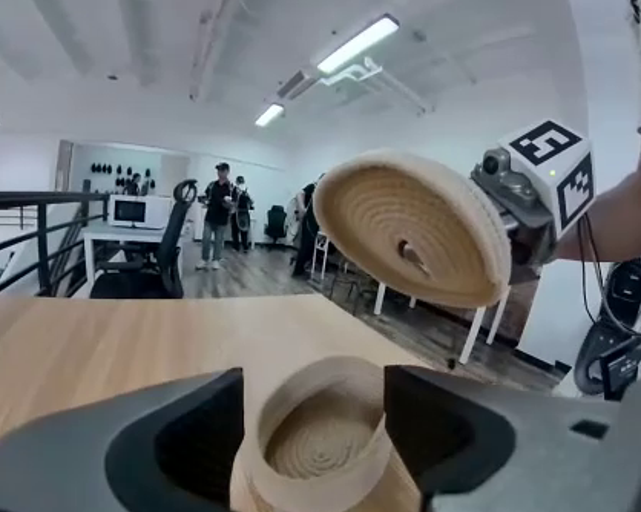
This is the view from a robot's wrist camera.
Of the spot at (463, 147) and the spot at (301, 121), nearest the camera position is the spot at (463, 147).
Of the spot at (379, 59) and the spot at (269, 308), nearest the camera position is the spot at (269, 308).
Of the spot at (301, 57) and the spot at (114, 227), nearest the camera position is the spot at (114, 227).
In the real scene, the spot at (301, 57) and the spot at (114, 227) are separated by 3.32 metres, point to point.
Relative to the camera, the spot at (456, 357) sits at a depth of 1.87 metres.
